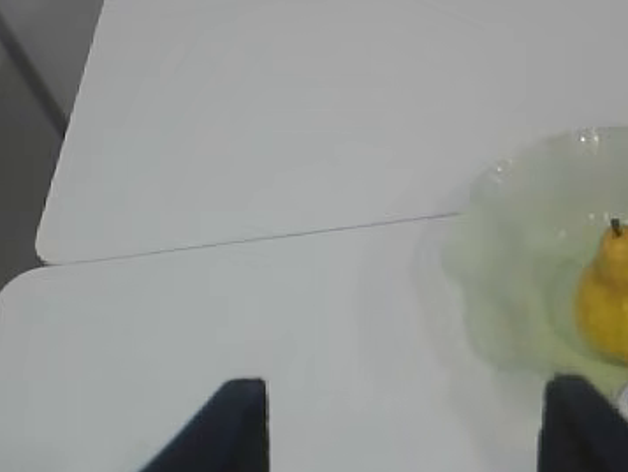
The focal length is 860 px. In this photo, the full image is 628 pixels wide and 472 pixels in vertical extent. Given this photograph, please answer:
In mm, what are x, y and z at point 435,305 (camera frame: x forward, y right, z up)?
(580, 82, -47)

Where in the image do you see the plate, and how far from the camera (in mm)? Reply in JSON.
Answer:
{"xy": [526, 205], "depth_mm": 581}

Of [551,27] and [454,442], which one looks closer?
[454,442]

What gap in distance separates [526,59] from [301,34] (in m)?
0.214

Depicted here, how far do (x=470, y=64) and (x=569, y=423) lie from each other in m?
0.660

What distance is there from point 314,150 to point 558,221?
0.214 metres

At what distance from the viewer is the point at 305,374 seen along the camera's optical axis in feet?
1.866

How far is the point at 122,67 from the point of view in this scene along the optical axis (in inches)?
32.71

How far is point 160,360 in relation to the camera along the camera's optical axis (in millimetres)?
602

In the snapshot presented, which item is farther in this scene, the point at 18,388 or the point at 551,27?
the point at 551,27

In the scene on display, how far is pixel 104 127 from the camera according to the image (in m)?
0.779

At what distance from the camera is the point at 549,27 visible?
2.427 feet

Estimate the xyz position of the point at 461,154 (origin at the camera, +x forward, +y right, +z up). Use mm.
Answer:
(665, 115, 64)

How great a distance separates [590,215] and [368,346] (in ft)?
0.583

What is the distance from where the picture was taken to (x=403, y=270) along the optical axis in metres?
0.605

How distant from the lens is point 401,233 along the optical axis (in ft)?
2.055

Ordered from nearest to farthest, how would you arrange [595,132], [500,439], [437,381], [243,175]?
[500,439] < [437,381] < [595,132] < [243,175]

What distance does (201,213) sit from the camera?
2.246ft
